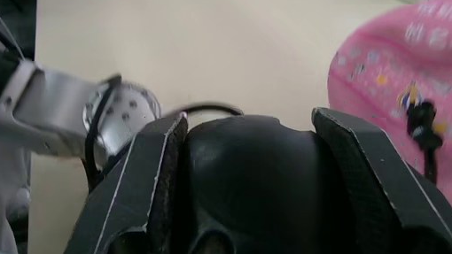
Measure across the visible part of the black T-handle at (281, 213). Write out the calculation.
True size ≈ 3.5 cm
Edge pixels: (180, 213), (350, 213)
Size in pixels = 350 − 180 = 170 px
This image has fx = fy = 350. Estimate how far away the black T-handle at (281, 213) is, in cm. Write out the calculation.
Distance = focal length × true size ÷ size in pixels = 350 × 3.5 ÷ 170 = 7.2 cm
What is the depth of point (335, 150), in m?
0.080
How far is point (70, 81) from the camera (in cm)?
27.1
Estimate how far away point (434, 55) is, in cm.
25.3
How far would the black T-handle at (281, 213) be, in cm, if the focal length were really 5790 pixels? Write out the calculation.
Distance = focal length × true size ÷ size in pixels = 5790 × 3.5 ÷ 170 = 119.2 cm
